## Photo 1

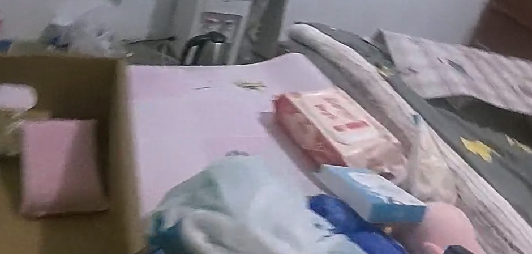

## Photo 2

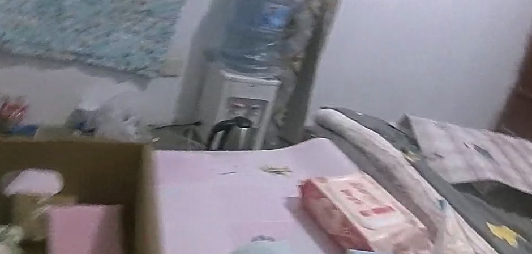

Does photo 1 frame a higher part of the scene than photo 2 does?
No.

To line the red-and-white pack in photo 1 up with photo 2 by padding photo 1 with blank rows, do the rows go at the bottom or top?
Top.

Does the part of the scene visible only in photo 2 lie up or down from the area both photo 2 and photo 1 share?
Up.

